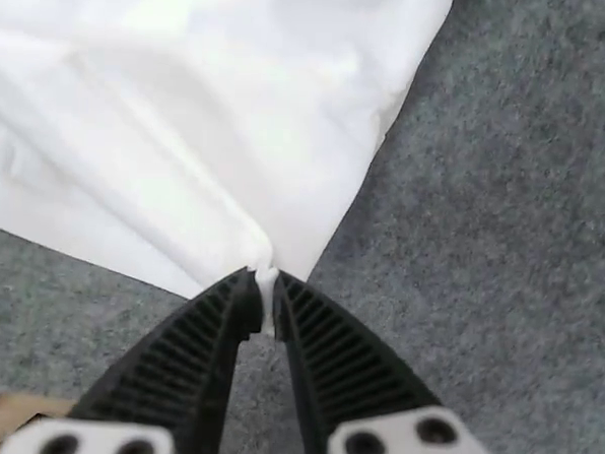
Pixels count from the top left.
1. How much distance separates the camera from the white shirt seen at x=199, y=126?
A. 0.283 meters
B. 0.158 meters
B.
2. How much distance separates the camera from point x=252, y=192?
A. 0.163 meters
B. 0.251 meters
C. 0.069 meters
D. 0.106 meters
A.
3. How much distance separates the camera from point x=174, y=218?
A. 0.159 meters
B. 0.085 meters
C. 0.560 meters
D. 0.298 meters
A.
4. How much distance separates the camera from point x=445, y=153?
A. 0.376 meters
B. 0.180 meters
B.
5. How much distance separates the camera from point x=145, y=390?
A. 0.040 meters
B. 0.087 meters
B.
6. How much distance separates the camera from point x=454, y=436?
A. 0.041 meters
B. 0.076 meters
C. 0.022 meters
B.
